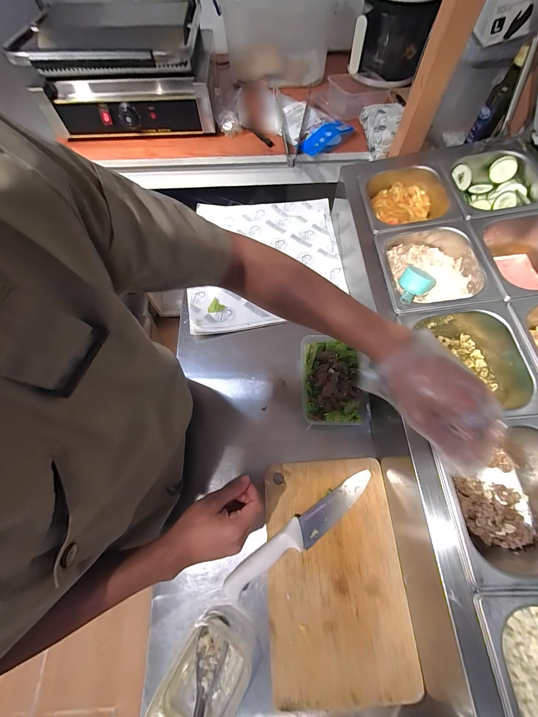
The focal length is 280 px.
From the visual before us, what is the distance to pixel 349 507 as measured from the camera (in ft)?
1.499

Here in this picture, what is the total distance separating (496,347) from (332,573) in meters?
0.437

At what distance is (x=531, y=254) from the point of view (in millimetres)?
524

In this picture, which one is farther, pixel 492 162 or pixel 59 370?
pixel 492 162

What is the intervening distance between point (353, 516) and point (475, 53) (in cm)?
91.8

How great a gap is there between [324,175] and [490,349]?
0.669 m

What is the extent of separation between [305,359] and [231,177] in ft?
2.096

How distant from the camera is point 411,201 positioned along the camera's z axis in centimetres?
59.4

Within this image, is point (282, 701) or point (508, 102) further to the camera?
point (508, 102)

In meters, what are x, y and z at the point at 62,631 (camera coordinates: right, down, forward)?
(-0.227, 0.300, 0.328)

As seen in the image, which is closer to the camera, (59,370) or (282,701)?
(59,370)

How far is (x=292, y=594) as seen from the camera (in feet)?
1.392

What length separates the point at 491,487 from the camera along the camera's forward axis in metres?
0.413

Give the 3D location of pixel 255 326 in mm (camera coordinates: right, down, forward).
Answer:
(-28, -73, 616)

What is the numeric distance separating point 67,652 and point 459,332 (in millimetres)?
1677

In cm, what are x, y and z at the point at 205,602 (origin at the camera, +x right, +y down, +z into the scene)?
(-9.4, 36.7, 44.0)

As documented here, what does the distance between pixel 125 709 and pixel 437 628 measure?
1294 millimetres

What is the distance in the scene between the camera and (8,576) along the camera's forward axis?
203 millimetres

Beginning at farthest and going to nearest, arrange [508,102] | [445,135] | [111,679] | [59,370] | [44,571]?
1. [111,679]
2. [445,135]
3. [508,102]
4. [44,571]
5. [59,370]

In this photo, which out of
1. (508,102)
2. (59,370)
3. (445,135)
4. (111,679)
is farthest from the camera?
(111,679)

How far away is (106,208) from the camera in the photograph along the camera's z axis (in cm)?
20.8

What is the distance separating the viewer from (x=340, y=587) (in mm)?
428

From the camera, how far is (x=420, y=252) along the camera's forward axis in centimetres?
52.0
